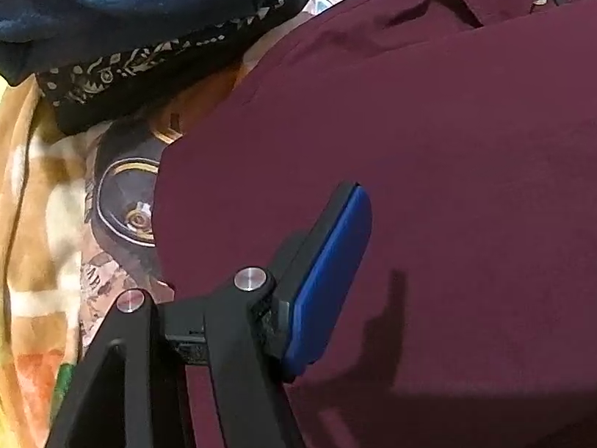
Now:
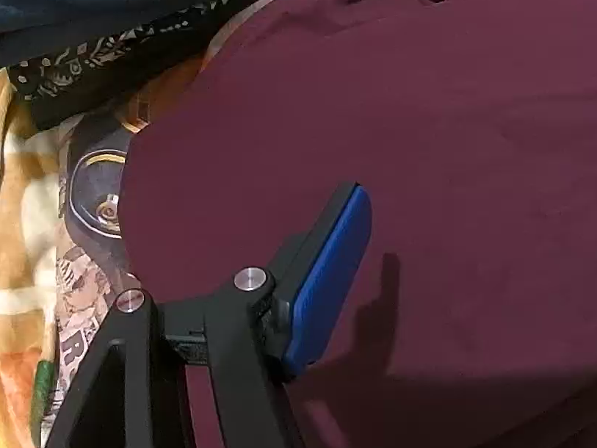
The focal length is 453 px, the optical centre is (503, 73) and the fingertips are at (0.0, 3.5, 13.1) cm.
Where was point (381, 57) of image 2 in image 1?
[423, 80]
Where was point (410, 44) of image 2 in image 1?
[451, 68]
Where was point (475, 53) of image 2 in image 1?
[514, 78]
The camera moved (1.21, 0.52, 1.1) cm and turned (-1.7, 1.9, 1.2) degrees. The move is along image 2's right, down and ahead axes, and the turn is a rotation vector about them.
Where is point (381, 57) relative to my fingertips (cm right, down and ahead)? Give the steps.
Match in image 1: (423, 80)
Lens distortion: too large to triangulate
Depth ≈ 22.5 cm
Right of the camera = (x − centre x) × depth / focal length = (381 − 503) × 22.5 / 453 = -6.1 cm
Down from the camera = (y − centre y) × depth / focal length = (57 − 73) × 22.5 / 453 = -0.8 cm
From the fingertips = (right, down, depth) − fingertips = (-6.1, -0.8, 22.5) − (0.0, 3.5, 13.1) = (-6.1, -4.3, 9.4) cm
Between the fingers? no
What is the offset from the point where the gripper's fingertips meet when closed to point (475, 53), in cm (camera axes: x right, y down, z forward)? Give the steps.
Match in image 1: (514, 78)
Lens distortion: small
With the camera's turn undone = (514, 78) rotated by (1.7, -1.9, -1.2) degrees = (499, 64)
Parallax in x = 499 − 475 = 24 px
Pixels from centre = 499 − 503 = -4 px
Depth = (focal length × move right − pixels from centre × move ahead) / parallax = (453 × 1.21 − (-4) × 1.1) / 24 = (548.13 − (-4.4)) / 24 = 552.53 / 24 = 23.0 cm
Right of the camera = (x − centre x) × depth / focal length = (475 − 503) × 23.0 / 453 = -1.4 cm
Down from the camera = (y − centre y) × depth / focal length = (53 − 73) × 23.0 / 453 = -1.0 cm
From the fingertips = (right, down, depth) − fingertips = (-1.4, -1.0, 23.0) − (0.0, 3.5, 13.1) = (-1.4, -4.5, 9.9) cm
Between the fingers? no
